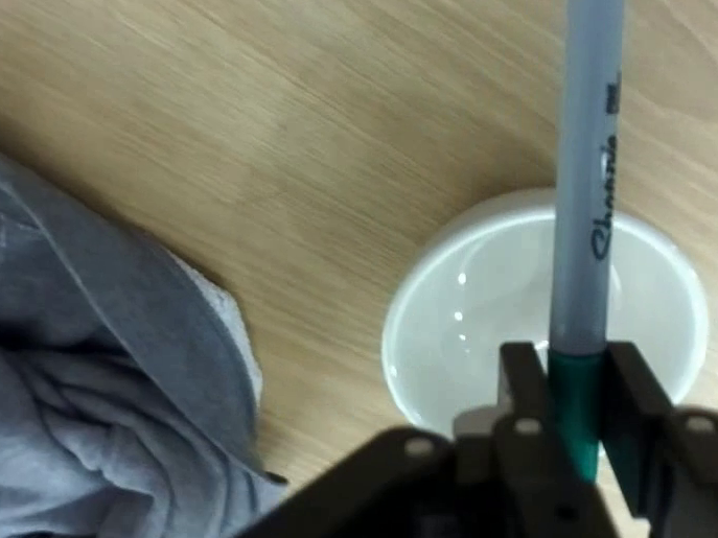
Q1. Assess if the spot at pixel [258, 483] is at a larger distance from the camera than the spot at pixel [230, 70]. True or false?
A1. true

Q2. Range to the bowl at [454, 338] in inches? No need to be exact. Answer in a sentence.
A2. Relative to the camera, the bowl at [454, 338] sits at a depth of 14 inches.

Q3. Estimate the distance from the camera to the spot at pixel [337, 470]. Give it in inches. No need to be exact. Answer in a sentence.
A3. The spot at pixel [337, 470] lies at roughly 4 inches from the camera.

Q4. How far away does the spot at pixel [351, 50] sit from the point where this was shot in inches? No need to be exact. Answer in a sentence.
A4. The distance from the camera to the spot at pixel [351, 50] is 12 inches.

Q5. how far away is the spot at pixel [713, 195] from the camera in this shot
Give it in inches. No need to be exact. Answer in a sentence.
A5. The distance between the camera and the spot at pixel [713, 195] comes out to 13 inches.

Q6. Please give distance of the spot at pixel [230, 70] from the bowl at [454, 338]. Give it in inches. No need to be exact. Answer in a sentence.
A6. A straight line from the spot at pixel [230, 70] to the bowl at [454, 338] would be 6 inches long.

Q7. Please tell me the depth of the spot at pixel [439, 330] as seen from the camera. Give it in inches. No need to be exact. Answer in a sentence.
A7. The estimated depth of the spot at pixel [439, 330] from the camera is 13 inches.

